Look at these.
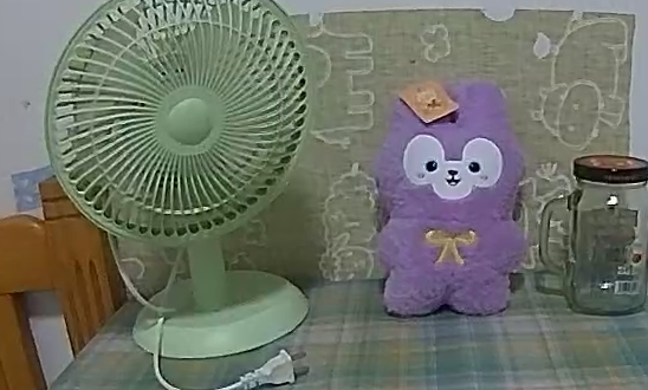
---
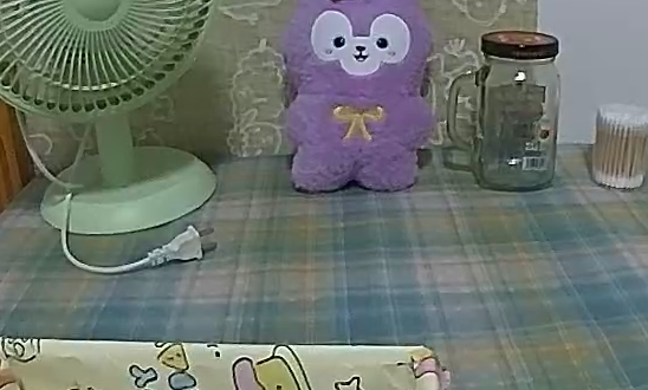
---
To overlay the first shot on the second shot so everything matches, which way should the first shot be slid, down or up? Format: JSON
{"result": "up"}
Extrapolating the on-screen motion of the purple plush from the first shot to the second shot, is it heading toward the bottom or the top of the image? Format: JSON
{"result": "the top"}
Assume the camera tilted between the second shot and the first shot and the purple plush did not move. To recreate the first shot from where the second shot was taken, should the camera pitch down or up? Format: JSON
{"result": "up"}
